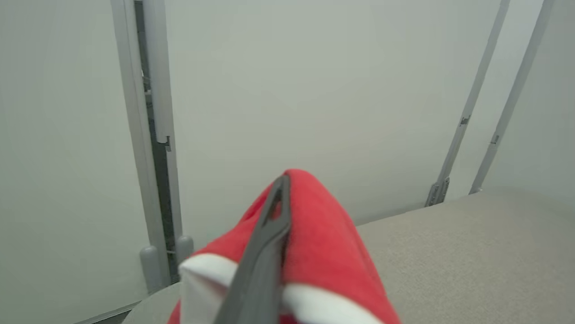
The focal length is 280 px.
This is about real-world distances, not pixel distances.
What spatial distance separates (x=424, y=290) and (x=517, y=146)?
76.2 centimetres

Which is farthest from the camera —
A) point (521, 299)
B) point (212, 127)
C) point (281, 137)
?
point (281, 137)

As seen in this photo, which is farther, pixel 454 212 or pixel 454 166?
pixel 454 166

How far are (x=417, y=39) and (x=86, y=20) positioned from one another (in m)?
0.81

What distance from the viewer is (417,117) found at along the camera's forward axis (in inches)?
38.96

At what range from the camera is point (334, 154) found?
2.777 ft

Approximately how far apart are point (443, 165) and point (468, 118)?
0.664ft

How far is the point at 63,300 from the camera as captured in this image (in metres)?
0.58

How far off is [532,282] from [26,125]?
885 millimetres

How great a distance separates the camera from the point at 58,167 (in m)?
0.48

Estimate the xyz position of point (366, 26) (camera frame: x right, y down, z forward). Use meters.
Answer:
(0.200, -0.346, 0.702)

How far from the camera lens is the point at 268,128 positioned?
685 millimetres

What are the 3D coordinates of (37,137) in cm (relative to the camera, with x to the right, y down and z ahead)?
(-41.6, -4.1, 45.3)

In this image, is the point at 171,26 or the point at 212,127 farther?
the point at 212,127

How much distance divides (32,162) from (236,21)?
43.9 centimetres

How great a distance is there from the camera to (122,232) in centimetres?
59.9

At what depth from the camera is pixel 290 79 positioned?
655 millimetres

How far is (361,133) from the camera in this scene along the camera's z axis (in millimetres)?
871

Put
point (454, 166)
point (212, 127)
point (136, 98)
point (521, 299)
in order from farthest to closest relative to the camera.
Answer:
point (454, 166)
point (212, 127)
point (136, 98)
point (521, 299)

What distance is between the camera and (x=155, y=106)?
532 millimetres

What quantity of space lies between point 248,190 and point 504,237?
1.962 ft

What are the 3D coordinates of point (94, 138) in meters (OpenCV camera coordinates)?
(-0.350, -0.042, 0.500)
